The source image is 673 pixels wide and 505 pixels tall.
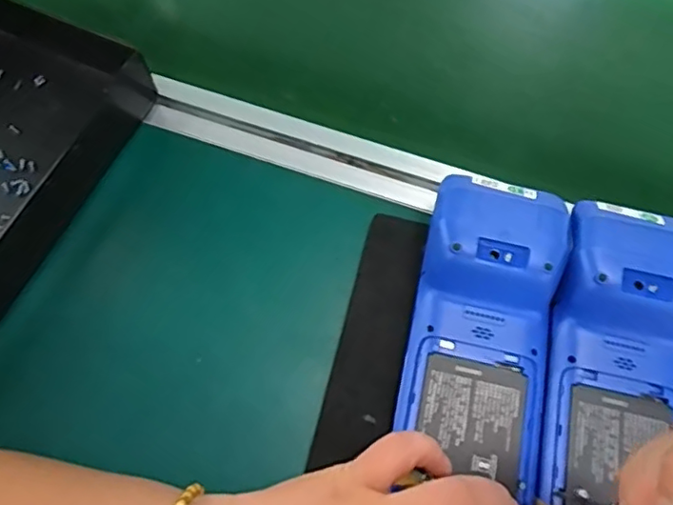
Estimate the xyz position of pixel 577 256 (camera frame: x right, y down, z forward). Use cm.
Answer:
(14.2, 0.1, 33.7)

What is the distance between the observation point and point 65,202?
1.272ft

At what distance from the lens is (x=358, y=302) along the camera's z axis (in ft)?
1.241

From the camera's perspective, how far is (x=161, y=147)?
420mm

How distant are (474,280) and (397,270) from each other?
0.060 meters

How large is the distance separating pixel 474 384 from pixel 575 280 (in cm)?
8.4

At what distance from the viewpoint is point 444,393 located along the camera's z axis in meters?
0.338

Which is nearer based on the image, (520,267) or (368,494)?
(368,494)

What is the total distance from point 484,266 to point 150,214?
23.0 centimetres

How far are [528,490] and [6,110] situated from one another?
1.392 ft

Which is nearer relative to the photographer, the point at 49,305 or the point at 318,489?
the point at 318,489

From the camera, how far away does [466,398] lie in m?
0.337

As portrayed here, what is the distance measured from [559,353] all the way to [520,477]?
0.071 meters

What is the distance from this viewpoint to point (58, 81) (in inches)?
17.17

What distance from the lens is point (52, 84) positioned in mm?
440

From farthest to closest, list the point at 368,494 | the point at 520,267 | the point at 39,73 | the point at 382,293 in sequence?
the point at 39,73
the point at 382,293
the point at 520,267
the point at 368,494

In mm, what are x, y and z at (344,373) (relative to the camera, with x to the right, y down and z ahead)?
(6, 71, 367)

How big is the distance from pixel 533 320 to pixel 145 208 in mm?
267

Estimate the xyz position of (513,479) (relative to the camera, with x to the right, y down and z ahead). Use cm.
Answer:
(9.6, 11.9, 32.8)

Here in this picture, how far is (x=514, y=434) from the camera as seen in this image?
334 millimetres

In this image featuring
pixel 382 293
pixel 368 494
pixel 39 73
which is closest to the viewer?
pixel 368 494

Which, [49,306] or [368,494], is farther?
[49,306]

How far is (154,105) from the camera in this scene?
43.2 centimetres
